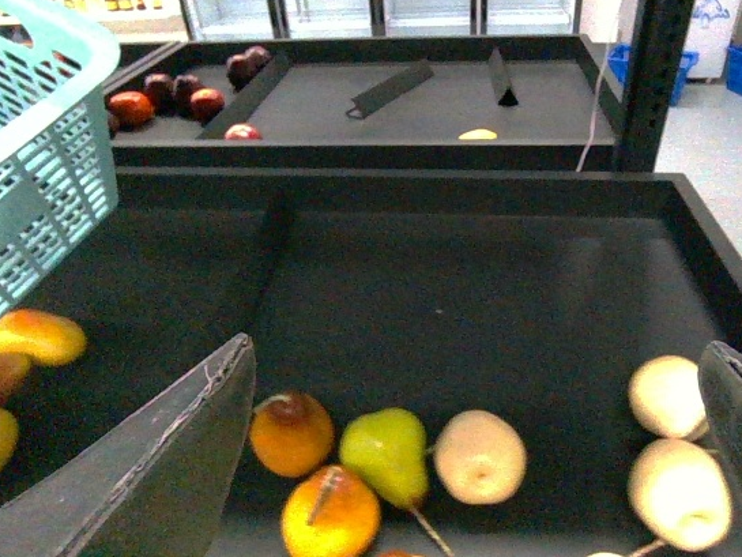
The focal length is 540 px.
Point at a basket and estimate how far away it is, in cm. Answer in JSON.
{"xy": [44, 174], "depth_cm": 37.5}
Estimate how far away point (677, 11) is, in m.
0.716
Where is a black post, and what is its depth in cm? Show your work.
Location: (669, 26)
Edges: (636, 29), (685, 41)
Size in the image = sqrt((685 - 636)**2 + (41 - 29)**2) = 50 px
Real size ~ 6.9 cm
Distance = focal length * real size / size in the image = 540 * 6.9 / 50 = 74.5 cm
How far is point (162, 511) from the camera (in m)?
0.071
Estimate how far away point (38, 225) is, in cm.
39.6
